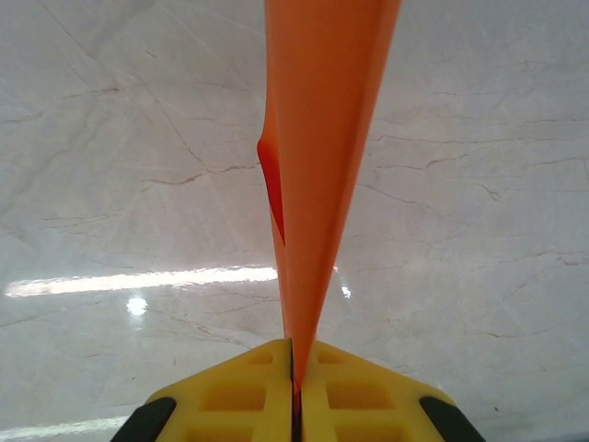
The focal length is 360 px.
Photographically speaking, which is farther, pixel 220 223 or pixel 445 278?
pixel 445 278

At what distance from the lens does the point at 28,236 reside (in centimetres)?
18.2

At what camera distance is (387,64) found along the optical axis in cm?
19.1

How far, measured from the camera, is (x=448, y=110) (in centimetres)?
20.5

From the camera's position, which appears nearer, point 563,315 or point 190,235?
point 190,235

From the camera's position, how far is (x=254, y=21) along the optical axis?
172mm

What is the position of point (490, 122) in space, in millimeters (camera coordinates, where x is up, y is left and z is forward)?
(60, -119, 213)

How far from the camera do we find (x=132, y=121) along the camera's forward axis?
6.89 inches

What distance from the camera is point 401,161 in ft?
0.69

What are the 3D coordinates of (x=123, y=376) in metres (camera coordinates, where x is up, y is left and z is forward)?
(-0.094, 0.101, 0.218)

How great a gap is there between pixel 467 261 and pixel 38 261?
25.7 cm

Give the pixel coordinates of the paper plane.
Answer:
(322,148)

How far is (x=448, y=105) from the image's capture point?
0.671 ft

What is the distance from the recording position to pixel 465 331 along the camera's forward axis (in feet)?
0.86

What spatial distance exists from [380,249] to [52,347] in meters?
0.20

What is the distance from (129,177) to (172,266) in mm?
54

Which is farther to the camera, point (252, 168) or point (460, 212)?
point (460, 212)

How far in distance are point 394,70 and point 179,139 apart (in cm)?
11.8
